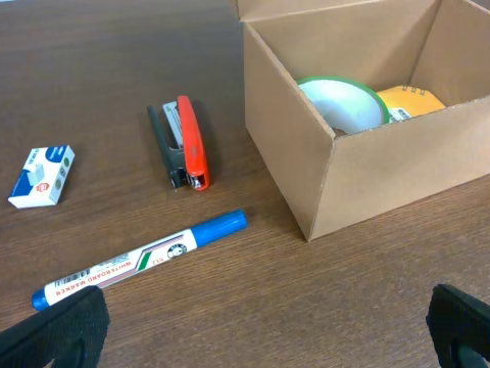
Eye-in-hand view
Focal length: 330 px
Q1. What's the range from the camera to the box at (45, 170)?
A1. around 25.4 centimeters

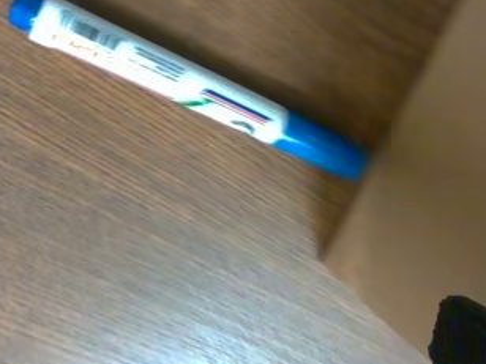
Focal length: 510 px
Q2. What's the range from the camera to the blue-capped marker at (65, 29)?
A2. around 16.0 centimeters

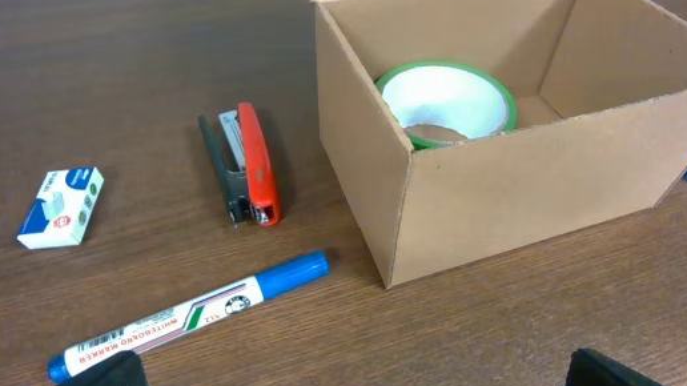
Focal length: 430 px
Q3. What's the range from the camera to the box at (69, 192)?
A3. around 25.7 centimeters

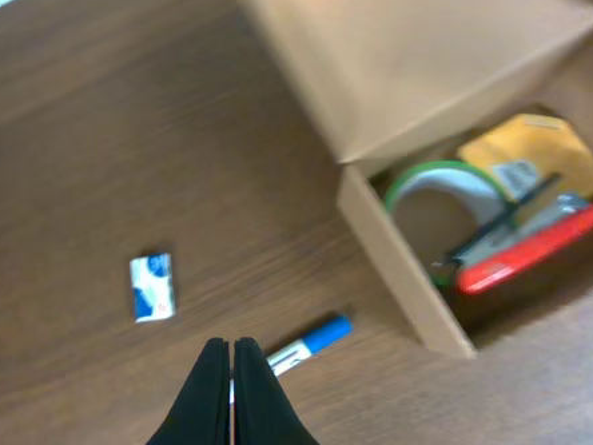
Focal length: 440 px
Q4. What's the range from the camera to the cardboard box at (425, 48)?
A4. around 28.3 centimeters

